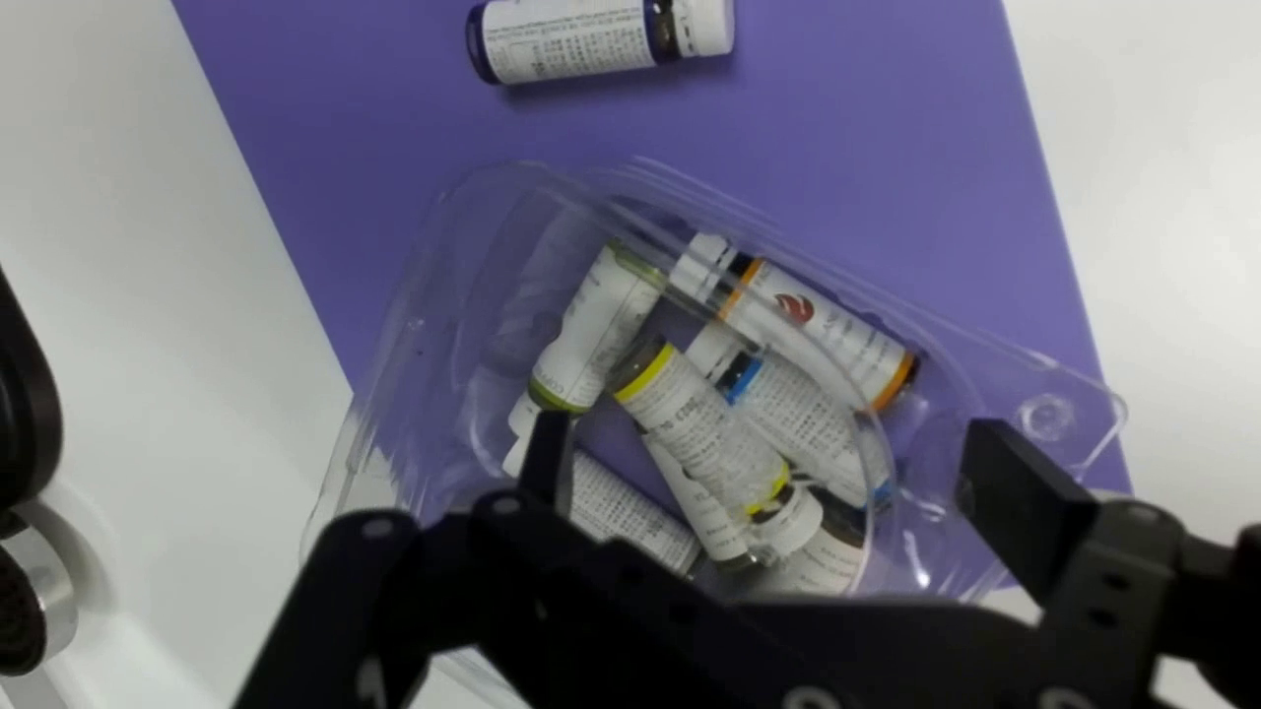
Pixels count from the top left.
Q: The vial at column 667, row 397 narrower than 2 in?
A: Yes.
Q: The vial remains still. In the picture, must the bottle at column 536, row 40 travel down or up to get to it?
A: Down.
Q: Vertically in the frame, which direction is the plastic box at column 523, row 223 from the bottle: down or up?
A: Down.
